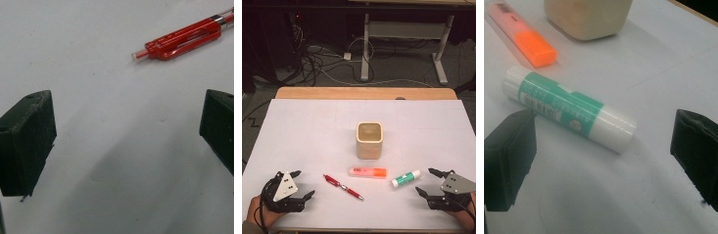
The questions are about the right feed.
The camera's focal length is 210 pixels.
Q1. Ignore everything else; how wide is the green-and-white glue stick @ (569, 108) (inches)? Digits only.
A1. 0.9

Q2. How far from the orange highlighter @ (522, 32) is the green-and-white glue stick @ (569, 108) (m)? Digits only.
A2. 0.109

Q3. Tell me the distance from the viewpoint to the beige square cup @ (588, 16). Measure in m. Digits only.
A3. 0.212

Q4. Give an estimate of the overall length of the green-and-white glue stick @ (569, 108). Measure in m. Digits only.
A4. 0.096

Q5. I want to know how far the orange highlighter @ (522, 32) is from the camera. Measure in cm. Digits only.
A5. 20.1

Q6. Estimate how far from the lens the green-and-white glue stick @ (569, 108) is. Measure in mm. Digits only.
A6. 139

